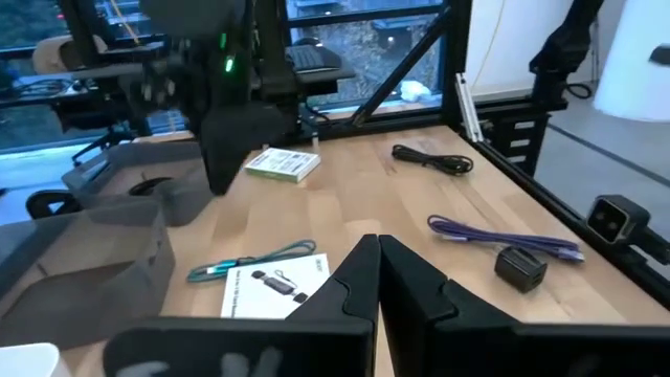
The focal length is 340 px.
In this image, the depth of the spot at column 552, row 208 is roughly 18.6 inches.
Relative to the camera, the spot at column 650, row 37 sits at a depth of 102.3 inches.
As for the spot at column 536, row 159 and the spot at column 394, row 347, the farther away is the spot at column 536, row 159.
Relative to the camera, the spot at column 20, row 196 sits at a depth of 100.2 inches.
The real-world distance between the spot at column 552, row 208 and the spot at column 650, row 37 is approximately 127.2 inches.
